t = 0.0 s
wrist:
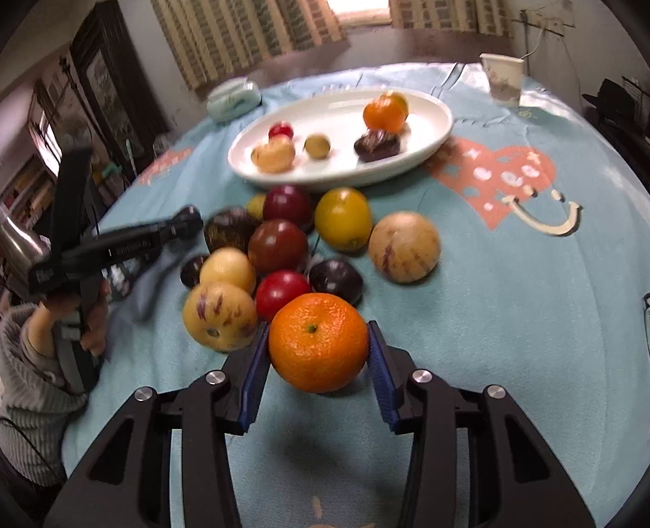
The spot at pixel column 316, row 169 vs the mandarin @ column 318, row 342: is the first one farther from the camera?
yes
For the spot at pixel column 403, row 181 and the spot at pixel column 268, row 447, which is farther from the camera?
the spot at pixel column 403, row 181
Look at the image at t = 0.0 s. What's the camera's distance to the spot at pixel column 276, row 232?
roughly 15.5 cm
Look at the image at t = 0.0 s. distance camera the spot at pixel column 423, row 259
roughly 12.9 cm
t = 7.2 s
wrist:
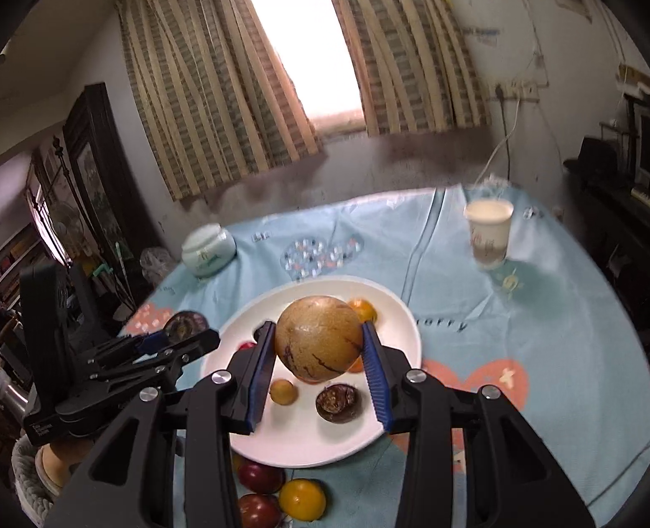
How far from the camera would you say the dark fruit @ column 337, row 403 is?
roughly 20.9 cm
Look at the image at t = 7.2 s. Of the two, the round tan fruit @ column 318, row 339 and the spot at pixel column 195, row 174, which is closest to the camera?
the round tan fruit @ column 318, row 339
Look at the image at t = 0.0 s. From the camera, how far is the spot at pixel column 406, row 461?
roughly 8.7 cm
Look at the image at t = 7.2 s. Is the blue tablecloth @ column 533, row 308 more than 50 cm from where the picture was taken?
no
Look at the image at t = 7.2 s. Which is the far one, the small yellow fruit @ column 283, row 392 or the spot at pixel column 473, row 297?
the spot at pixel column 473, row 297
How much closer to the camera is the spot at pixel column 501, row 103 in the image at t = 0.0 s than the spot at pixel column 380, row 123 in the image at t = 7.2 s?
53.3 cm
